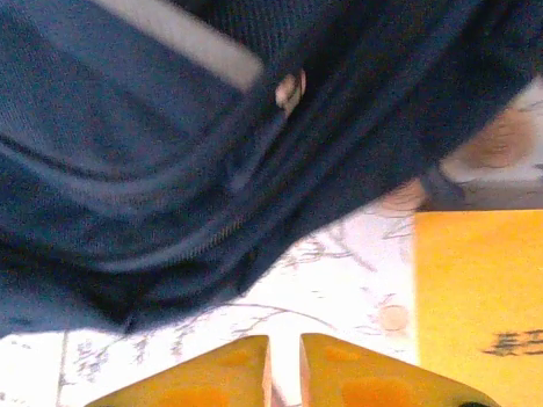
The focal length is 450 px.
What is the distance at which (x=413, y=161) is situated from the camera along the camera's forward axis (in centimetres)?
14.8

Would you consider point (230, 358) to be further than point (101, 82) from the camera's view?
No

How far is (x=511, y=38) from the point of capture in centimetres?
13.6

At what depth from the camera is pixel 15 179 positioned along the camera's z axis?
15.0 centimetres

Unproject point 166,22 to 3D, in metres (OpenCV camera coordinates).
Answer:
(-0.029, -0.049, 0.121)

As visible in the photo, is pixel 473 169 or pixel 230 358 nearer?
pixel 230 358

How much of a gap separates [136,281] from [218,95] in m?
0.068

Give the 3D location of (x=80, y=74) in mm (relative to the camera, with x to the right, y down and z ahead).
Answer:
(-57, -39, 134)

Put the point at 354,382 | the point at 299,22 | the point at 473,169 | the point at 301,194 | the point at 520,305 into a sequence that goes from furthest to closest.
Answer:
the point at 473,169 → the point at 520,305 → the point at 301,194 → the point at 299,22 → the point at 354,382

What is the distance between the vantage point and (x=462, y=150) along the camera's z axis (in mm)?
189

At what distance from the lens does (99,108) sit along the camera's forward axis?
13.4 centimetres

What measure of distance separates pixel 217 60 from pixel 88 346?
204 millimetres

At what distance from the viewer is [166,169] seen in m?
0.132

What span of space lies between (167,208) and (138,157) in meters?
0.018

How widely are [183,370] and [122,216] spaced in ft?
0.253

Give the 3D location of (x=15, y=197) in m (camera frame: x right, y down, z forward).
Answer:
(-0.085, -0.002, 0.150)

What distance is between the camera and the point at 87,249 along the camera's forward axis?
148mm

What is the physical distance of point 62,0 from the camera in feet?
0.413

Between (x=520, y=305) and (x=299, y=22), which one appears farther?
(x=520, y=305)

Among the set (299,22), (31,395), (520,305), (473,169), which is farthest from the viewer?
(31,395)

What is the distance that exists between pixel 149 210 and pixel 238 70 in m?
0.050

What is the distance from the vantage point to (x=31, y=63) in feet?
0.449

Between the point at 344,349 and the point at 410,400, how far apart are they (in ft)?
0.052
